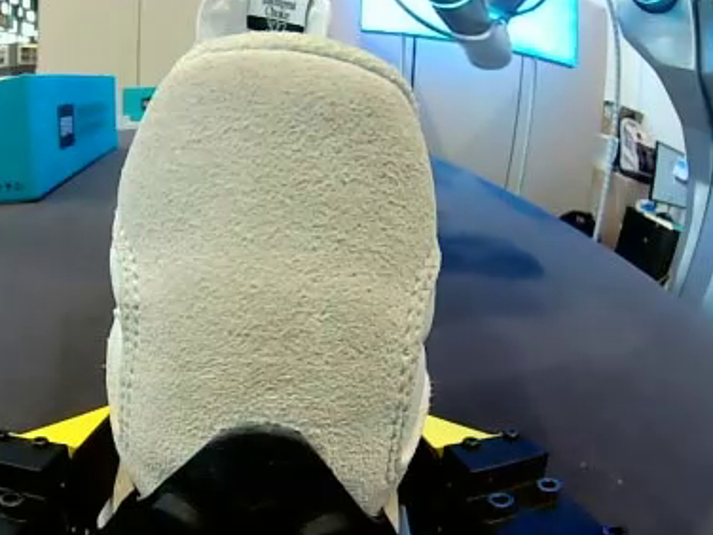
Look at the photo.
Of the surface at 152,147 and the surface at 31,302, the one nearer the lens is the surface at 152,147.
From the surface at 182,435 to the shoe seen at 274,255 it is 1.3 inches.
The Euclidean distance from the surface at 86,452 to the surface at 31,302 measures 6.4 inches.
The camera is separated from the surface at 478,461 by 3.0 inches.
